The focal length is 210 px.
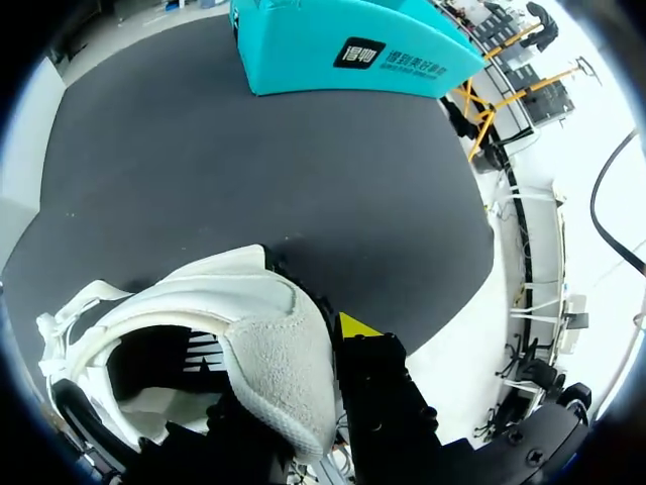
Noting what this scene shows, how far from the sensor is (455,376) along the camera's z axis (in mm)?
1357

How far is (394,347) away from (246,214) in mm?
184

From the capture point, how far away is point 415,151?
299 millimetres

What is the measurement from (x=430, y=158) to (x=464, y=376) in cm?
217.7

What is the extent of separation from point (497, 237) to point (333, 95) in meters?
2.246

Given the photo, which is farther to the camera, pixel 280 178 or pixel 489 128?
pixel 489 128

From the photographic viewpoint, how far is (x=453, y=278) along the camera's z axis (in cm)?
30.5

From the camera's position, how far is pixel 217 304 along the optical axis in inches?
2.98

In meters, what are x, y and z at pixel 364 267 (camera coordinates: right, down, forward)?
(0.048, 0.034, 0.249)

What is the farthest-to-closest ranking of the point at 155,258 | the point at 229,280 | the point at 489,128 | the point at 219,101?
the point at 489,128, the point at 219,101, the point at 155,258, the point at 229,280

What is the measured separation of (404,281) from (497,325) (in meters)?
2.410

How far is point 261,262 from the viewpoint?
125 mm

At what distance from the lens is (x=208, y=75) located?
0.200 meters

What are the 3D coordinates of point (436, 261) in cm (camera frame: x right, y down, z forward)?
(17.0, 3.4, 29.2)

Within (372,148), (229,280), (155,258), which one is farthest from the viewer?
(372,148)

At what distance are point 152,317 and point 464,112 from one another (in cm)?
254.3

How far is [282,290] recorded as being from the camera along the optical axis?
93 millimetres

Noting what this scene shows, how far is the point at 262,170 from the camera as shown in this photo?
0.717 ft

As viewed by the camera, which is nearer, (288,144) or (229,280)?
(229,280)

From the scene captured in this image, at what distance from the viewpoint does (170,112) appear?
182mm

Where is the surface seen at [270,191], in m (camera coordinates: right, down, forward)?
(-0.058, -0.050, 0.219)

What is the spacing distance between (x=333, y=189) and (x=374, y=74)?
19.4 cm

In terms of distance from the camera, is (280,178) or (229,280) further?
(280,178)
